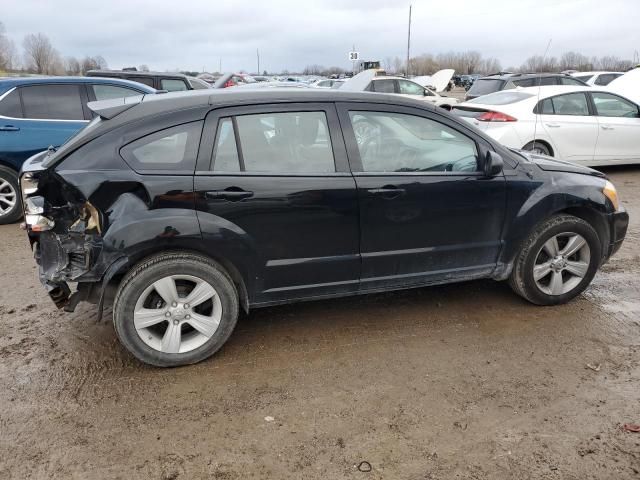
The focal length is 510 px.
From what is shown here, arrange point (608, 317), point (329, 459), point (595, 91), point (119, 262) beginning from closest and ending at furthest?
point (329, 459), point (119, 262), point (608, 317), point (595, 91)

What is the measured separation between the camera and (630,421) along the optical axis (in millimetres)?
2760

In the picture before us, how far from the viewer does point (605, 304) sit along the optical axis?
13.7ft

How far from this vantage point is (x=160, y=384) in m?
3.12

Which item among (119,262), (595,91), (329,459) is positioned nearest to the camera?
(329,459)

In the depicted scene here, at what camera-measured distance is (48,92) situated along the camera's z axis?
6727mm

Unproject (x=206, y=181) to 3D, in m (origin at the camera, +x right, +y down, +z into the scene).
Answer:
(-0.70, -0.36, 3.14)

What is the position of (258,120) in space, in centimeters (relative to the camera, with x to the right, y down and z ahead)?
(-40, -78, 331)

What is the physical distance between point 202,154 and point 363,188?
3.50 feet

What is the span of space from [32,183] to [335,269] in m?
2.19

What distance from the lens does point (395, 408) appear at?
113 inches

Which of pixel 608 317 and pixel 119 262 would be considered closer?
pixel 119 262

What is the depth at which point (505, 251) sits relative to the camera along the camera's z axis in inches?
153

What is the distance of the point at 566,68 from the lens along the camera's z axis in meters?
49.2

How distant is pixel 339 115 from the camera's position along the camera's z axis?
3447 mm

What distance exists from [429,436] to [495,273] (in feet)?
5.62

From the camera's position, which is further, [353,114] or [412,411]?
[353,114]

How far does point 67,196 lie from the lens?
312 cm

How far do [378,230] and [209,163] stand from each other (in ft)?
3.97

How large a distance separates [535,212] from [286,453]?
2.57m

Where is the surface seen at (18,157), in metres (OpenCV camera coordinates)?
(-3.77, -1.03, 6.37)

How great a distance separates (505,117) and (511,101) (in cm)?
55
